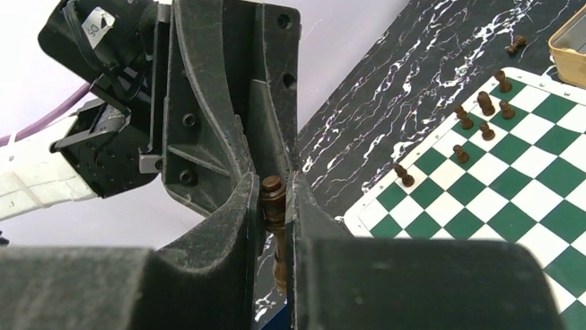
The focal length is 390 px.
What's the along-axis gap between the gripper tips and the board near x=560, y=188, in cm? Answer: 13.8 cm.
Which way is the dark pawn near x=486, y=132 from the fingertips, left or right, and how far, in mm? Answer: Right by 261 mm.
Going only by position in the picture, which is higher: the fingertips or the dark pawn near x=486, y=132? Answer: The dark pawn near x=486, y=132.
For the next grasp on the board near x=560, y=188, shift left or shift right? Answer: Right.
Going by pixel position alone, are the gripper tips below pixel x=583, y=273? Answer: No.
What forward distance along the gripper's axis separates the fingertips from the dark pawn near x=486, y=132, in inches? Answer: 9.6 in.
